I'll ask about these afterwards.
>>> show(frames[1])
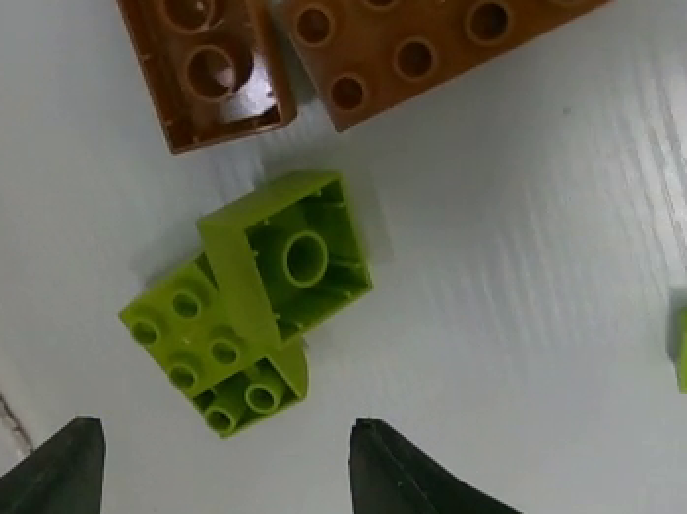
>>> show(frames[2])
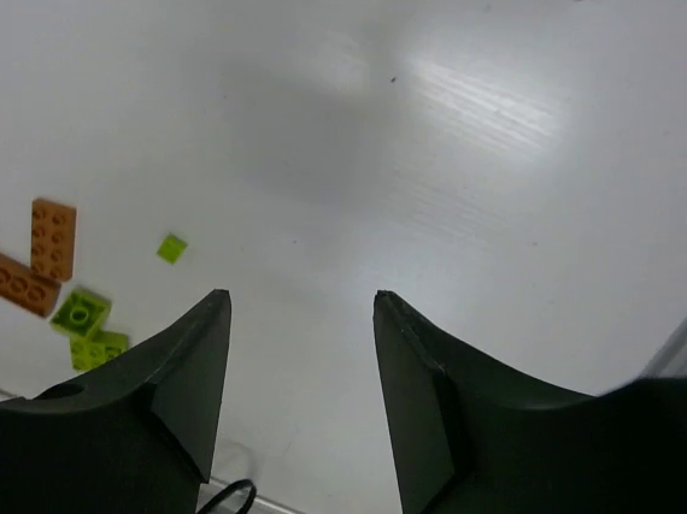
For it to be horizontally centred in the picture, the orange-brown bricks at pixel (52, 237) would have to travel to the right.
